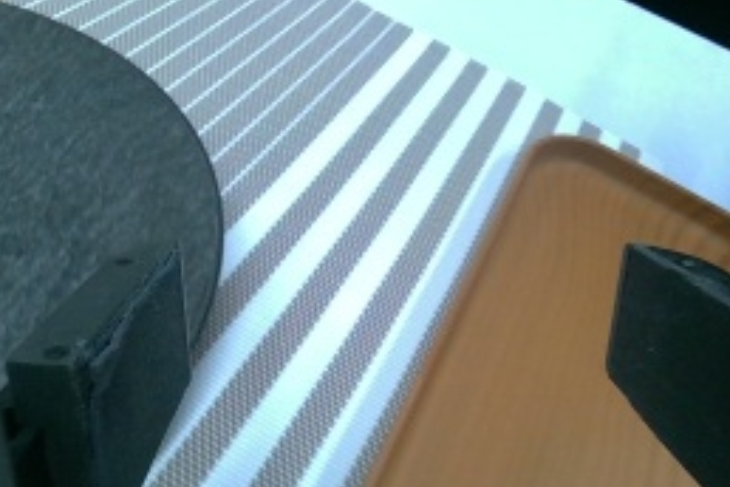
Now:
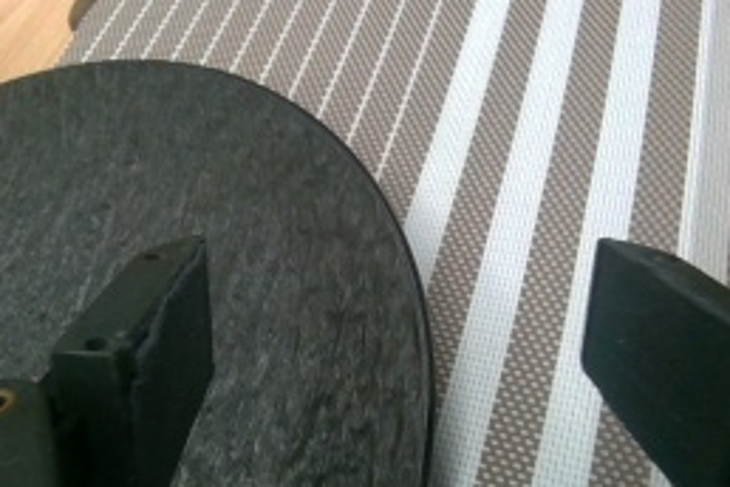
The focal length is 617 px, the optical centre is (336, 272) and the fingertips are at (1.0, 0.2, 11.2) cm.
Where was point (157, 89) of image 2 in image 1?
[82, 57]
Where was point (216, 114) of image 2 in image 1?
[121, 96]
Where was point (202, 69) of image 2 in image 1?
[124, 60]
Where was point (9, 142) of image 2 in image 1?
out of view
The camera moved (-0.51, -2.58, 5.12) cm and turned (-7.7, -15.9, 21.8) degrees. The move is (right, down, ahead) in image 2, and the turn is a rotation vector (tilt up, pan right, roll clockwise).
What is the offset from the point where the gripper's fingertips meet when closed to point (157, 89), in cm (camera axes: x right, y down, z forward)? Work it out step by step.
In image 1: (82, 57)
Lens distortion: small
Without the rotation = (82, 57) rotated by (7.7, 15.9, -21.8) degrees = (183, 61)
Parallax in y = 61 − 89 = -28 px
Pixels from centre = 61 − 272 = -211 px
Depth = (focal length × move down − pixels from centre × move ahead) / parallax = (617 × (-2.58) − (-211) × 5.12) / (-28) = (-1591.86 − (-1080.32)) / (-28) = -511.54 / (-28) = 18.3 cm
Right of the camera = (x − centre x) × depth / focal length = (157 − 336) × 18.3 / 617 = -5.3 cm
Down from the camera = (y − centre y) × depth / focal length = (89 − 272) × 18.3 / 617 = -5.4 cm
From the fingertips = (right, down, depth) − fingertips = (-5.3, -5.4, 18.3) − (1.0, 0.2, 11.2) = (-6.3, -5.6, 7.1) cm
Between the fingers? no
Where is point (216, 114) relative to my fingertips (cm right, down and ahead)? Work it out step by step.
In image 1: (121, 96)
Lens distortion: small
Without the rotation = (121, 96) rotated by (7.7, 15.9, -21.8) degrees = (229, 79)
Parallax in y = 79 − 114 = -35 px
Pixels from centre = 79 − 272 = -193 px
Depth = (focal length × move down − pixels from centre × move ahead) / parallax = (617 × (-2.58) − (-193) × 5.12) / (-35) = (-1591.86 − (-988.16)) / (-35) = -603.7 / (-35) = 17.2 cm
Right of the camera = (x − centre x) × depth / focal length = (216 − 336) × 17.2 / 617 = -3.3 cm
Down from the camera = (y − centre y) × depth / focal length = (114 − 272) × 17.2 / 617 = -4.4 cm
From the fingertips = (right, down, depth) − fingertips = (-3.3, -4.4, 17.2) − (1.0, 0.2, 11.2) = (-4.3, -4.6, 6.0) cm
Between the fingers? no
